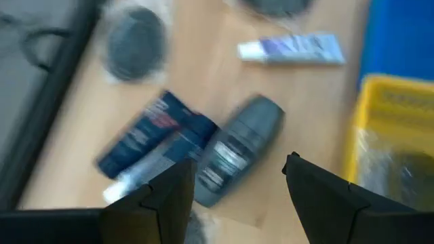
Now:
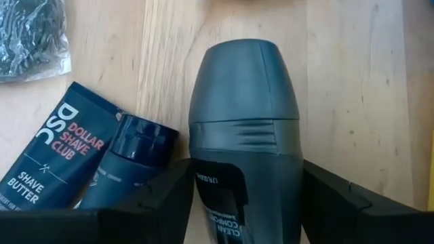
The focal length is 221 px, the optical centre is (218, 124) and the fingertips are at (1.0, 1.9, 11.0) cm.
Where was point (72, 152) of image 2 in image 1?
[162, 125]
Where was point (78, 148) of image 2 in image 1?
[165, 124]
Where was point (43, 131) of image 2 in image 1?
[148, 112]
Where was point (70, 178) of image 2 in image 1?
[159, 137]
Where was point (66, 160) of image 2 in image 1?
[158, 128]
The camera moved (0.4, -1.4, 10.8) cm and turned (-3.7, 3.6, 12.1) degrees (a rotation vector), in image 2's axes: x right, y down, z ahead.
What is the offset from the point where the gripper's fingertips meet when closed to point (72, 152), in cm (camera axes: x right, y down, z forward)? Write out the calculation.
Match in image 1: (162, 125)
Lens distortion: small
Without the rotation = (162, 125) rotated by (3.7, -3.6, -12.1) degrees = (147, 124)
Parallax in x = 147 - 72 = 75 px
Pixels from centre = 147 - 218 = -71 px
Depth = (focal length × move right - pixels from centre × move ahead) / parallax = (221 × 0.4 - (-71) × 10.8) / 75 = (88.4 - (-766.8)) / 75 = 855.2 / 75 = 11.4 cm
Right of the camera = (x - centre x) × depth / focal length = (72 - 218) × 11.4 / 221 = -7.5 cm
Down from the camera = (y - centre y) × depth / focal length = (152 - 124) × 11.4 / 221 = 1.4 cm
Offset = (right, down, depth) - fingertips = (-7.5, 1.4, 11.4) - (1.0, 1.9, 11.0) = (-8.5, -0.5, 0.4) cm
Between the fingers? no
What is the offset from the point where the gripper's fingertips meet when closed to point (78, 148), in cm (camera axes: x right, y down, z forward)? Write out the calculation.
Match in image 1: (165, 124)
Lens distortion: small
Without the rotation = (165, 124) rotated by (3.7, -3.6, -12.1) degrees = (150, 122)
Parallax in x = 150 - 78 = 72 px
Pixels from centre = 150 - 218 = -68 px
Depth = (focal length × move right - pixels from centre × move ahead) / parallax = (221 × 0.4 - (-68) × 10.8) / 72 = (88.4 - (-734.4)) / 72 = 822.8 / 72 = 11.4 cm
Right of the camera = (x - centre x) × depth / focal length = (78 - 218) × 11.4 / 221 = -7.2 cm
Down from the camera = (y - centre y) × depth / focal length = (148 - 124) × 11.4 / 221 = 1.2 cm
Offset = (right, down, depth) - fingertips = (-7.2, 1.2, 11.4) - (1.0, 1.9, 11.0) = (-8.2, -0.7, 0.4) cm
Between the fingers? no
